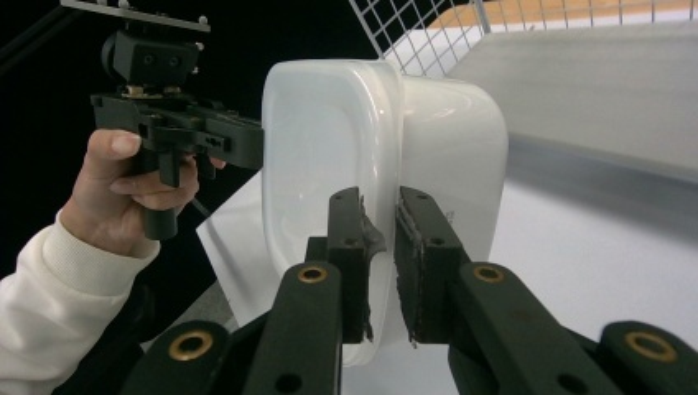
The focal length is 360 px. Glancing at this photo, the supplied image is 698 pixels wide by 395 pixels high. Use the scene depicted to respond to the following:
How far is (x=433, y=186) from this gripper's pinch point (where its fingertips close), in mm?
35

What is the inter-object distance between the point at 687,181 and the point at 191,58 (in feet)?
1.11

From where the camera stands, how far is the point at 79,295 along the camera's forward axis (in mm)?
303

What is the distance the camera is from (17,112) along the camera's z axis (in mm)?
876

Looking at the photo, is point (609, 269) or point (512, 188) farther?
point (512, 188)

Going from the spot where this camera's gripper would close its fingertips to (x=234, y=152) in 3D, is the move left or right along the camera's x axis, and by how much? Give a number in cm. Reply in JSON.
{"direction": "left", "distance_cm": 7.5}

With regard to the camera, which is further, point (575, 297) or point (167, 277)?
point (167, 277)

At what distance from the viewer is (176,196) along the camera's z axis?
0.27 m

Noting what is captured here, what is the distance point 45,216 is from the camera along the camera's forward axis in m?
1.00

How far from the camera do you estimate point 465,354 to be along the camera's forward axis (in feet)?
0.23

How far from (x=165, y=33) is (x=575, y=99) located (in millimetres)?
326

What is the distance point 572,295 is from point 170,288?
134.0cm

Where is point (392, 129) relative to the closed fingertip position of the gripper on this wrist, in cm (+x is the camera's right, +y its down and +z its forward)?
(0.5, -2.9, -0.5)

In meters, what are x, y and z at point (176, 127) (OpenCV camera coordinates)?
(-0.103, -0.043, 0.216)

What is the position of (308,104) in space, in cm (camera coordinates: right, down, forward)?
(-1.8, -4.3, 16.5)

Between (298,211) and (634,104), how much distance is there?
27.1 centimetres

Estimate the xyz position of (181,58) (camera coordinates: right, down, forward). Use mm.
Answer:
(-114, -97, 245)

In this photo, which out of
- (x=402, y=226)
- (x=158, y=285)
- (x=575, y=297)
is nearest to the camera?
(x=402, y=226)

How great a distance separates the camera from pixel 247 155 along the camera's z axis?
0.677 feet

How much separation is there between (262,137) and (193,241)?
115.9 cm

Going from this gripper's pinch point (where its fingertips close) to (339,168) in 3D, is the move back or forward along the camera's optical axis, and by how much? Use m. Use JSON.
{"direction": "forward", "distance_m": 0.039}

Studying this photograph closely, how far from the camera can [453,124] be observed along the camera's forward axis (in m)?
0.13

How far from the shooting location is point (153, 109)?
22.5 cm

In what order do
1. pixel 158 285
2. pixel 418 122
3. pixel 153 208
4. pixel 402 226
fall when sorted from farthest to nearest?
1. pixel 158 285
2. pixel 153 208
3. pixel 418 122
4. pixel 402 226

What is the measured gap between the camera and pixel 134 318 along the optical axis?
42.9 centimetres

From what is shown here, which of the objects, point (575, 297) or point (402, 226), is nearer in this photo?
point (402, 226)

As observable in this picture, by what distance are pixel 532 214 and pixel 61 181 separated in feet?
3.89
